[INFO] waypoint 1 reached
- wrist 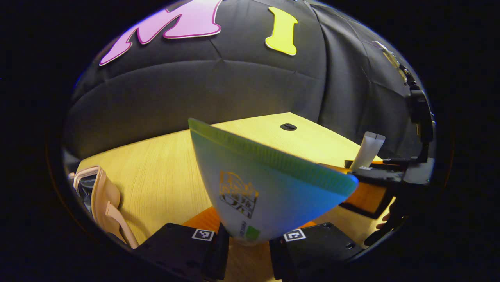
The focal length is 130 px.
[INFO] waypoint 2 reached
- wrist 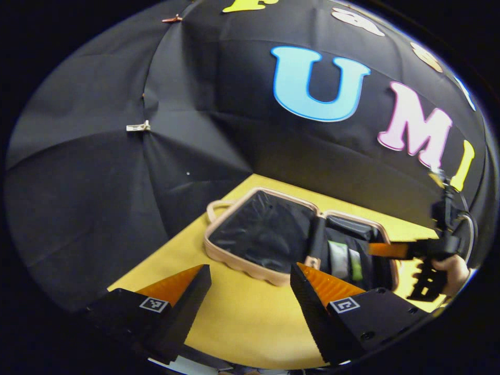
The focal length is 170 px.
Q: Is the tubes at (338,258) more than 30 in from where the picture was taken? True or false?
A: False.
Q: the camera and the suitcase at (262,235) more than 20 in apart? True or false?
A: False.
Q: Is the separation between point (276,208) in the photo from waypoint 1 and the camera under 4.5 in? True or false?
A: True.
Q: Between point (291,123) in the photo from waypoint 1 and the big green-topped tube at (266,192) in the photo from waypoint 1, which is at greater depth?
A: point (291,123) in the photo from waypoint 1
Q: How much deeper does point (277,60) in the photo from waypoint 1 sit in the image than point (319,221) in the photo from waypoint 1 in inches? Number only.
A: 8.1
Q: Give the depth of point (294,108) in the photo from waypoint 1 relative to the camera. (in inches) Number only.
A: 20.4
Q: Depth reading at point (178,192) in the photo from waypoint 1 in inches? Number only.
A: 6.7
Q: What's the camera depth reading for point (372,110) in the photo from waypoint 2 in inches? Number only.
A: 15.1
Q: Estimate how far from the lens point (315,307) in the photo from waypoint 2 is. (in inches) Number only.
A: 2.8
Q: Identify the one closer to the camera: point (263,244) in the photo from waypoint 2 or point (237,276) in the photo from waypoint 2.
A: point (237,276) in the photo from waypoint 2
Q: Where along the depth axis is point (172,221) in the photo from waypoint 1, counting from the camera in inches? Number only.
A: 4.7
